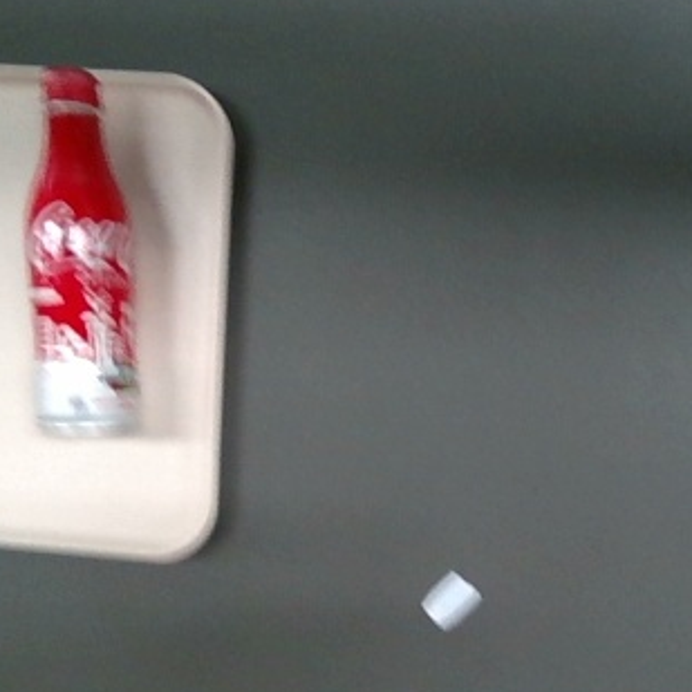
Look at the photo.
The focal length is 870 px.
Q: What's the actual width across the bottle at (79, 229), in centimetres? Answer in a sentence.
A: The physical width of the bottle at (79, 229) comes out to 5.0 centimetres.
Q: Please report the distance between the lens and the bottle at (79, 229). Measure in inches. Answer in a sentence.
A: The estimated depth of the bottle at (79, 229) from the camera is 17.5 inches.
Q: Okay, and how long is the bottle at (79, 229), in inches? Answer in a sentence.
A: Measured end to end, the bottle at (79, 229) is approximately 7.6 inches.
